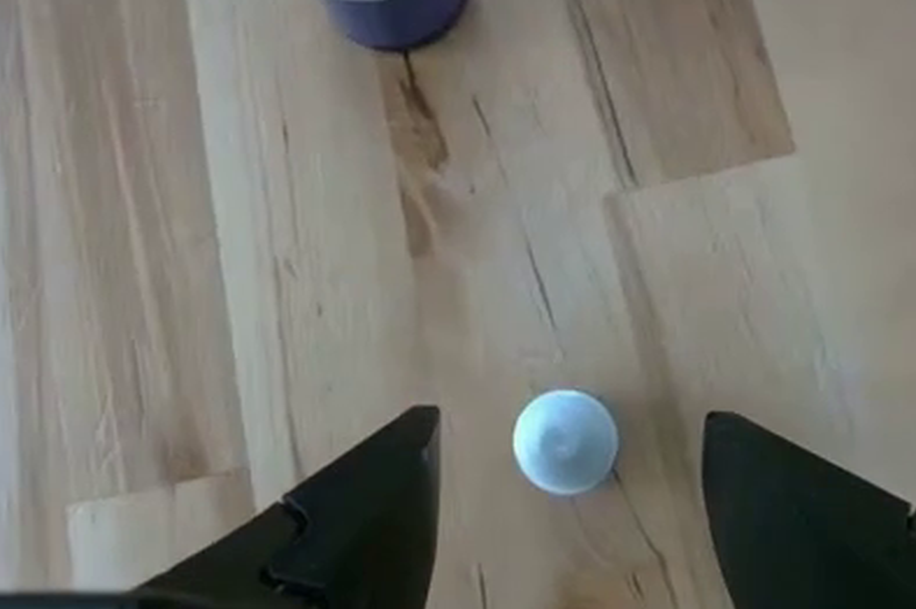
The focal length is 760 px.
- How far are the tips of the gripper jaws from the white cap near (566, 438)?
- ~1.1cm.
